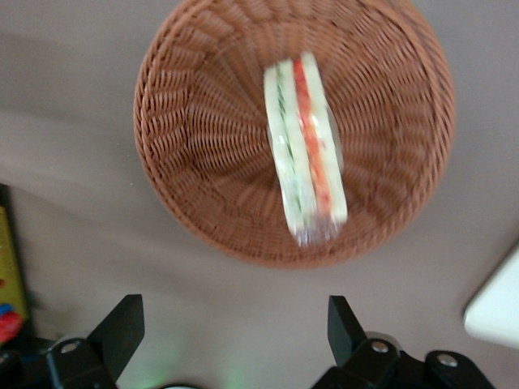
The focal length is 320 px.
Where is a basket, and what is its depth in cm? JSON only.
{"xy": [186, 162], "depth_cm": 35.7}
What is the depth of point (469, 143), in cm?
32.5
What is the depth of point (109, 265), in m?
0.468
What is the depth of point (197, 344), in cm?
53.8
